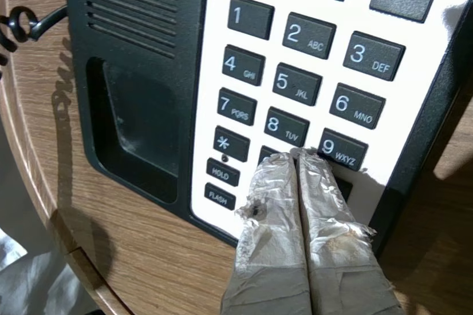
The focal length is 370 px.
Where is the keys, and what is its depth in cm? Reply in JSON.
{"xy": [290, 72], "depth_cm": 11.3}
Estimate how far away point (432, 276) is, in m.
0.15
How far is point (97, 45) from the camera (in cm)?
14.0
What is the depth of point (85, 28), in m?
0.14
